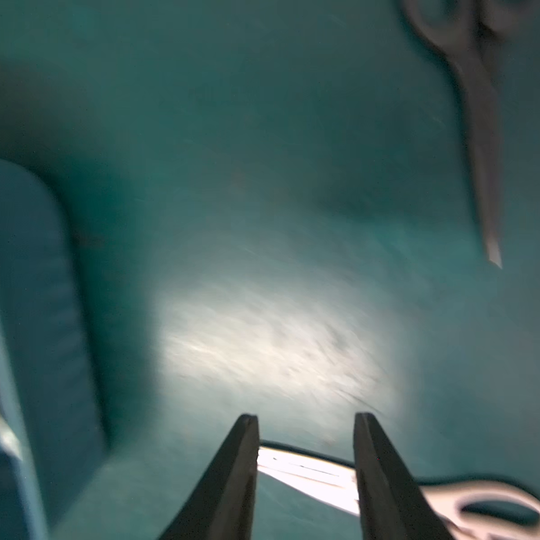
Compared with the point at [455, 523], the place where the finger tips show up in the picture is higher.
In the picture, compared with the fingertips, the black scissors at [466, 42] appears higher.
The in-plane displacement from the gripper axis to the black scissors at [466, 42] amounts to 0.093 m to the right and 0.116 m up.
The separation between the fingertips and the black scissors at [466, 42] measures 0.199 m.
